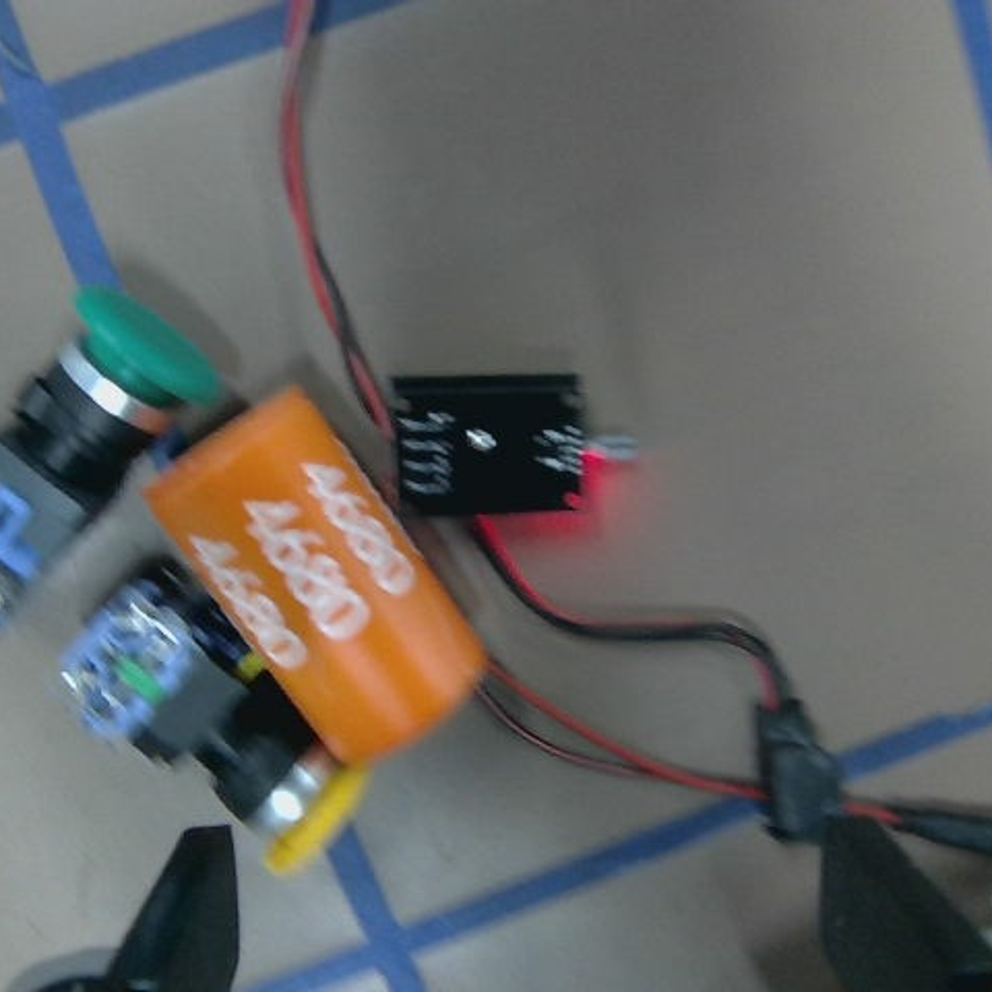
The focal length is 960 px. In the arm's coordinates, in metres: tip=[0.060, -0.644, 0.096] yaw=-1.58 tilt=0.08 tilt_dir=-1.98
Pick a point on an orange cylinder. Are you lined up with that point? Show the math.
Orange cylinder: at (271, 511)
Spot straight below the gripper: (475, 696)
Error right in the picture ≈ -0.046 m
Error up in the picture ≈ 0.048 m
Picture right, in the arm's axes = (cos(yaw), sin(yaw)) = (cos(-1.58), sin(-1.58)) = (-0.009, -1.000)
Picture up, in the arm's axes = (-sin(yaw), cos(yaw)) = (1.000, -0.009)
Move = error right × picture right + error up × picture up = -0.046 × (-0.009, -1.000) + 0.048 × (1.000, -0.009) = (0.048, 0.046) m
Target = tip + move = (0.060, -0.644) + (0.048, 0.046) = (0.108, -0.598) m
Length of the move = √(0.048² + 0.046²) = 0.066 m
Lined up (within 0.02 m)? 0.066 ≥ 0.02, so no
